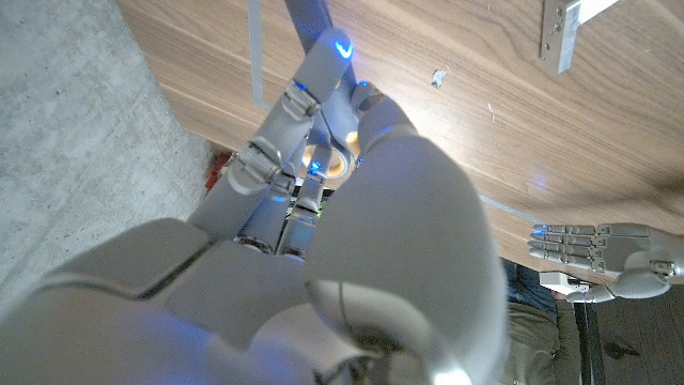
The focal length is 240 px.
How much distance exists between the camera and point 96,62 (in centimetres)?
38.0

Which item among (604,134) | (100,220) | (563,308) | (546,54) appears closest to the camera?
(546,54)

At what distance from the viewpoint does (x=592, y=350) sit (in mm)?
1779

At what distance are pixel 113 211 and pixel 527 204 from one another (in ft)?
3.216

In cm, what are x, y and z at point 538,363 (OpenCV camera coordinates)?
(134.2, 101.8, 158.4)

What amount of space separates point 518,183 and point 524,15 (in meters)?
0.358

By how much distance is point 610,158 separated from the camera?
0.390m

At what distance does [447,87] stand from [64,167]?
62.7 cm

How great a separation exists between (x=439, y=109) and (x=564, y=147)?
21.7 centimetres

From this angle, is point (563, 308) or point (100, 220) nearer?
point (100, 220)

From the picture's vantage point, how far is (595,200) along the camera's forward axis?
0.496 m

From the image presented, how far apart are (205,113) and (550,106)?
687 mm

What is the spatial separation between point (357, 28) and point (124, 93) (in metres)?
0.457

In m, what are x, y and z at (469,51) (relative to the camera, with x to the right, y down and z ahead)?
(0.169, -0.173, 0.303)

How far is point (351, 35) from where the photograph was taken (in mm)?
326

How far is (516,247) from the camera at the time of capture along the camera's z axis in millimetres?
835

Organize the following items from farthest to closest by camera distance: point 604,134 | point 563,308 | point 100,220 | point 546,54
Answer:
point 563,308 > point 100,220 > point 604,134 > point 546,54

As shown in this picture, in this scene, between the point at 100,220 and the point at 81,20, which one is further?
the point at 100,220

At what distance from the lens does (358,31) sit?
318mm

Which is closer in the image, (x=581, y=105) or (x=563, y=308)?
(x=581, y=105)

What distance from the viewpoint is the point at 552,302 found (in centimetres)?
176.1

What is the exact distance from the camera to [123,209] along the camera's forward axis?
57.6 centimetres

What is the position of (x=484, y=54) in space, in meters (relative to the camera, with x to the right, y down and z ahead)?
(0.187, -0.169, 0.301)
